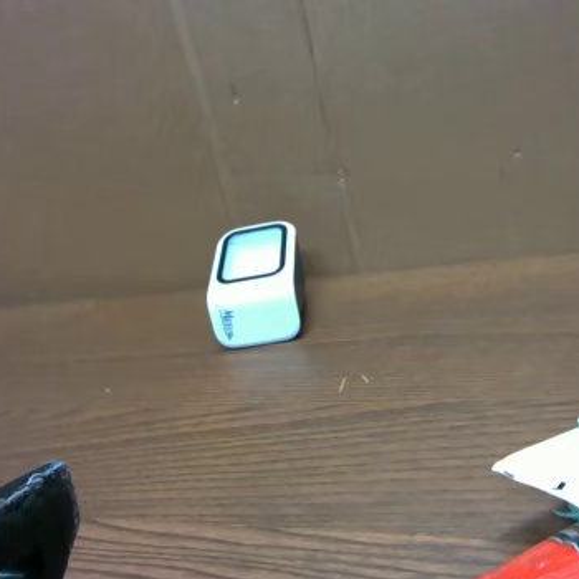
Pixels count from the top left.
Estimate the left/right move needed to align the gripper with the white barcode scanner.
7.7cm left
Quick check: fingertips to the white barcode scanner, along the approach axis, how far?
39.7cm
